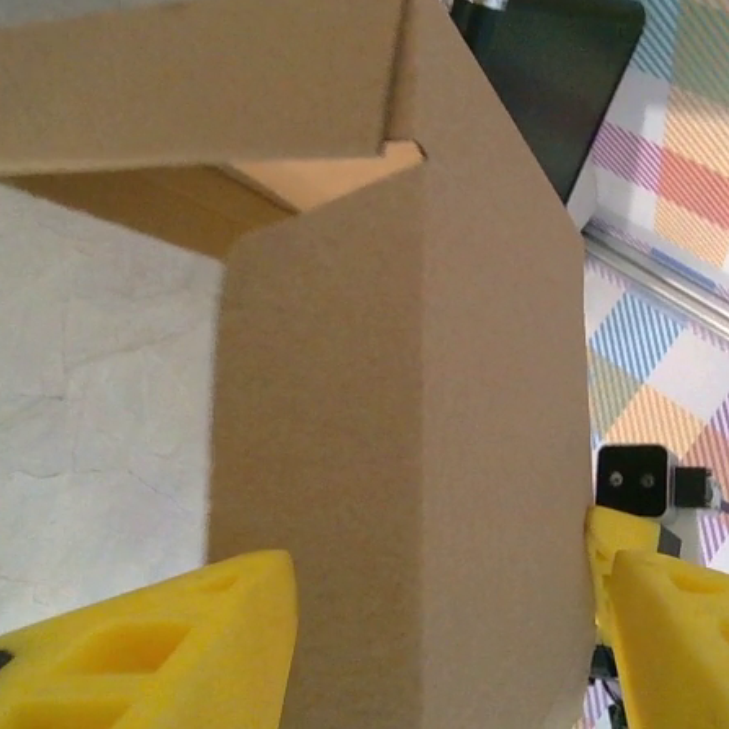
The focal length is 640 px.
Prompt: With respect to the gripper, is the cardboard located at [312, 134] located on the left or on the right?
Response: left

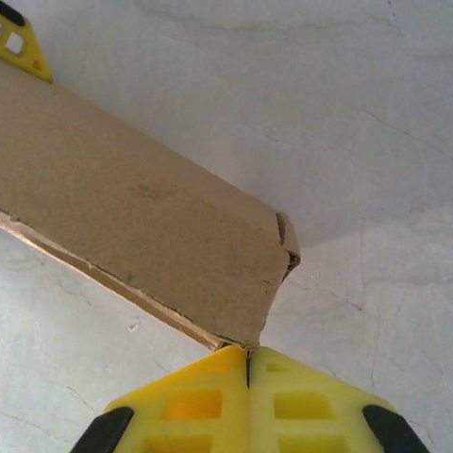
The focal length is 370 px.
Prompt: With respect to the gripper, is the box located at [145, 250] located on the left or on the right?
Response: left

